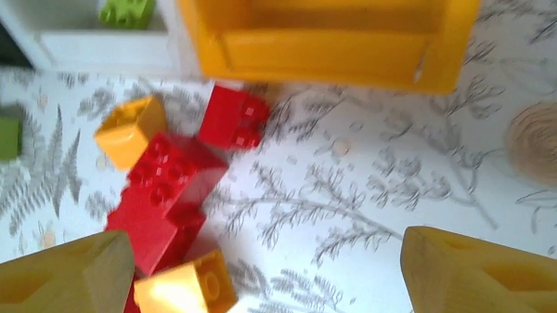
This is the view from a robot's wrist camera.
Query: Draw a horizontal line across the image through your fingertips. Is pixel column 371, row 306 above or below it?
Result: Pixel column 371, row 306 appears below the fingertips in the image.
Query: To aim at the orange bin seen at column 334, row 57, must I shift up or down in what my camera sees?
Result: In this camera frame, the fingers aim at the orange bin seen at column 334, row 57 once they move up.
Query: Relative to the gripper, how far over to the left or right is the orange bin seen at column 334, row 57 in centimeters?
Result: The sideways correction needed to align the end effector with the orange bin seen at column 334, row 57 is 3.2 cm to the right.
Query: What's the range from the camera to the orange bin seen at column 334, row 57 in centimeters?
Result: Seen from the camera, the orange bin seen at column 334, row 57 lies at a depth of 16.3 cm.
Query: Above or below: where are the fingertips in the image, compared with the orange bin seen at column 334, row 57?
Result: The fingertips appear below the orange bin seen at column 334, row 57 in the image.
